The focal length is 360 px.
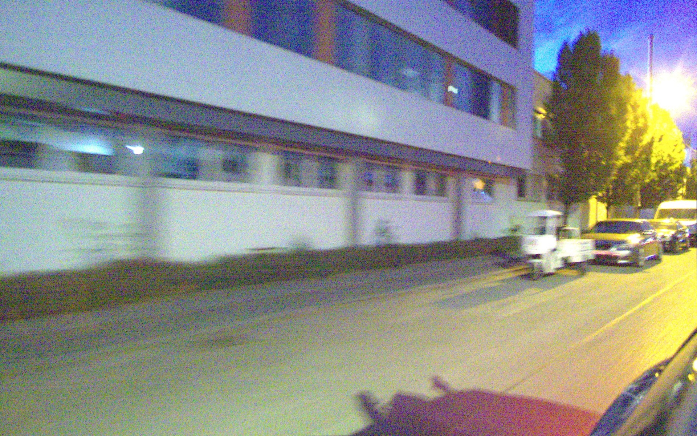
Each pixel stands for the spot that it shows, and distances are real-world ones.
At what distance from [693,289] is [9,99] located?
13324 mm

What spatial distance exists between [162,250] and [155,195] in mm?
1150

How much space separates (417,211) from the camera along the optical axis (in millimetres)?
13193

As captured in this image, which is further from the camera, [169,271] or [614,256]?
[614,256]

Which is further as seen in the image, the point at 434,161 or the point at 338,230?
the point at 434,161

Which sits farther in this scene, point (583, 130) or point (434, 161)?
point (583, 130)

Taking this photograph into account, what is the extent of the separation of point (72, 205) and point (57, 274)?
4.40ft

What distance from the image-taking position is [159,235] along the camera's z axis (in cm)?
769

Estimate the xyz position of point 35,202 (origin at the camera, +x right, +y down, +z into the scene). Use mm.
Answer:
(-5469, -200, 6400)

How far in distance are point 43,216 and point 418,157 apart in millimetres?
9775

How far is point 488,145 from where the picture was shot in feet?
47.5

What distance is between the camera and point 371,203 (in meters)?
11.7

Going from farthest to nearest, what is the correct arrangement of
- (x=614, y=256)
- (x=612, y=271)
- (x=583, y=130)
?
1. (x=583, y=130)
2. (x=614, y=256)
3. (x=612, y=271)

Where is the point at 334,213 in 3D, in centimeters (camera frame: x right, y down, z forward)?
(-26, -2, 1073)

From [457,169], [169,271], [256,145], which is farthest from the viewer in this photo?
[457,169]

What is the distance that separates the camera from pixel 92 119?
6974 mm

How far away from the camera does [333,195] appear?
1067 cm

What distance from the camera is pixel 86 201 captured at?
6.85 m

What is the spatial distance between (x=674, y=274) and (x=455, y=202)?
698 centimetres

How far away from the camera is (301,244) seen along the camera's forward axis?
8536 millimetres

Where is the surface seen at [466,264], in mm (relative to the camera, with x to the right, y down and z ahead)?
(3549, 1415, 10457)

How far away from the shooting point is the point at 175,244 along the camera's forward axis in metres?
7.91

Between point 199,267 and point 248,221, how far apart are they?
1.78m
